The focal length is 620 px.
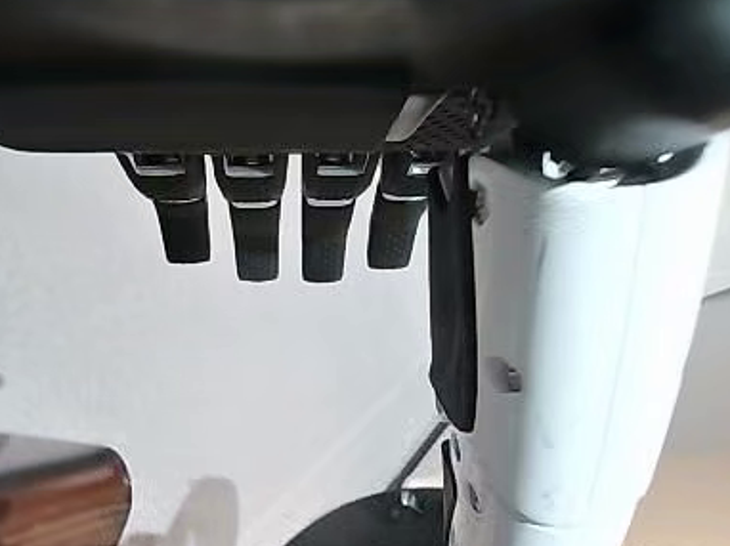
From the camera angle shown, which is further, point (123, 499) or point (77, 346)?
point (77, 346)

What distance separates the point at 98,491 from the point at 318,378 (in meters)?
0.722

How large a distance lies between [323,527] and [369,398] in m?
0.666

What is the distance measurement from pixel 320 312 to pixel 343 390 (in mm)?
144

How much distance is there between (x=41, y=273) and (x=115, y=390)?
0.165m

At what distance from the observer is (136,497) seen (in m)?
0.709

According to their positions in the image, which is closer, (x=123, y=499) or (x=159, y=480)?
(x=123, y=499)

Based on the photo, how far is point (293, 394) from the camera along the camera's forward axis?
98.0 centimetres

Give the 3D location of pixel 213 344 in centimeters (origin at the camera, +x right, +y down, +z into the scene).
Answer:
(-22.1, 10.4, 87.6)

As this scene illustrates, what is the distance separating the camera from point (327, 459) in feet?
3.289

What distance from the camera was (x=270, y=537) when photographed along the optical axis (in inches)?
33.69

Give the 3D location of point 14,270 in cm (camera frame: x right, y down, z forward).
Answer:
(-39.5, -0.4, 66.3)

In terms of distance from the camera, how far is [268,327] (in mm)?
977

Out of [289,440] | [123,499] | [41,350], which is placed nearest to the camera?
[123,499]

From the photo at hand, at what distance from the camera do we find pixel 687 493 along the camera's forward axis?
0.824 metres

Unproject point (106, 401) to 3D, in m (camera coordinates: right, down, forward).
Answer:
(-0.315, 0.156, 0.715)

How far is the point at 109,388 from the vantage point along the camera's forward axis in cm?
72.3

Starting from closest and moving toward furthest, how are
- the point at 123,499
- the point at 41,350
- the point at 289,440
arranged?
the point at 123,499 → the point at 41,350 → the point at 289,440

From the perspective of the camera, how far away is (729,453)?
2.659 feet

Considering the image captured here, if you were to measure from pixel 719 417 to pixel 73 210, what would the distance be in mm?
922

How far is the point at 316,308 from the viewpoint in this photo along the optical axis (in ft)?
3.575

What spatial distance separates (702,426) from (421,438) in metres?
0.497

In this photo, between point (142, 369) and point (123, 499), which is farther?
point (142, 369)
